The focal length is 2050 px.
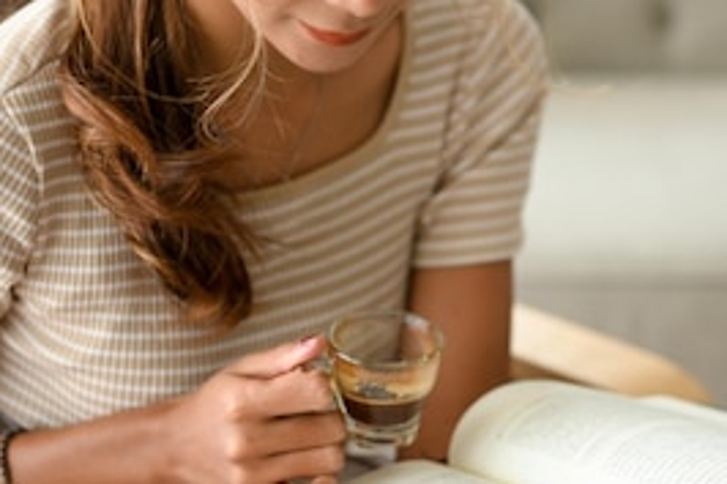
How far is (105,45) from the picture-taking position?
131 centimetres

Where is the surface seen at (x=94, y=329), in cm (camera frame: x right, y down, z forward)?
(-17, 6, 135)

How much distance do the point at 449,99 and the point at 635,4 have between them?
4.33 ft

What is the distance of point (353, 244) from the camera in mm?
1453

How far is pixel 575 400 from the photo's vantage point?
136 cm

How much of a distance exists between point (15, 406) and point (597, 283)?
99cm

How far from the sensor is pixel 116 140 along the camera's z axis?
1284 millimetres

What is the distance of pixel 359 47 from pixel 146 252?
0.19 m

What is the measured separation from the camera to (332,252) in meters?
1.44

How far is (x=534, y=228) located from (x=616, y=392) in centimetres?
80

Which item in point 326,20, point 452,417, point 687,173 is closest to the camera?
point 326,20

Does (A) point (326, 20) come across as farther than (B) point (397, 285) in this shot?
No

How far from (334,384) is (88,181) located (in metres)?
0.21

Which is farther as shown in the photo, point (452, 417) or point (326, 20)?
point (452, 417)

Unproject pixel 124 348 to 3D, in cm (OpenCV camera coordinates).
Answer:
(-15, 7, 136)

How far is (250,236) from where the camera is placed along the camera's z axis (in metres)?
1.39

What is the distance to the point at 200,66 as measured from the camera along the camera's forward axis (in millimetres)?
1364

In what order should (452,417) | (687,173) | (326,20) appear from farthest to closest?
(687,173) → (452,417) → (326,20)

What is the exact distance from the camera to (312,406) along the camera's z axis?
1197 mm

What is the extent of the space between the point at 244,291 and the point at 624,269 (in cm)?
95

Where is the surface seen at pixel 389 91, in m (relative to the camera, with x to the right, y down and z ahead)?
(0.02, -0.11, 1.49)

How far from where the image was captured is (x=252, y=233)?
1.39 metres
